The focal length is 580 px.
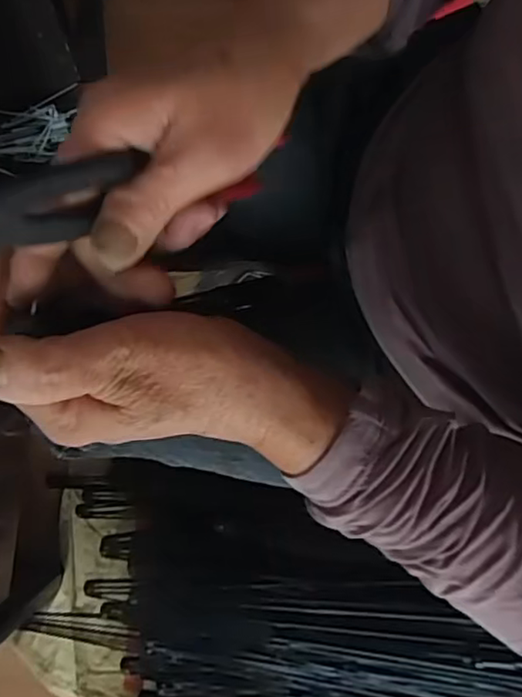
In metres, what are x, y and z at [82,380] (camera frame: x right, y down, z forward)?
(-0.065, 0.008, 0.206)

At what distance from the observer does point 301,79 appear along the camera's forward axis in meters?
0.214

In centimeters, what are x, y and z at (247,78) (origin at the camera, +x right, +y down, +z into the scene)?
(-0.6, -9.7, 19.2)

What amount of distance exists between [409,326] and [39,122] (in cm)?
92.2

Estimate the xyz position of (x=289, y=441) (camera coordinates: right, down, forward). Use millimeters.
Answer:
(7, 31, 246)

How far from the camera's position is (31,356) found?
0.652ft

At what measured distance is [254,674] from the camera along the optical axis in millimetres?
899

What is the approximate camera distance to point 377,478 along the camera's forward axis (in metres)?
0.252

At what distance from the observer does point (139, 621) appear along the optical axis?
869mm

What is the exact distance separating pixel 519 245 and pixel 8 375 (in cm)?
21.6

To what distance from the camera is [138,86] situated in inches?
7.29

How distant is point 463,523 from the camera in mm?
263

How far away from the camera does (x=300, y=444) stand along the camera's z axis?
0.247 meters

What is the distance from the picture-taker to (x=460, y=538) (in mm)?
263
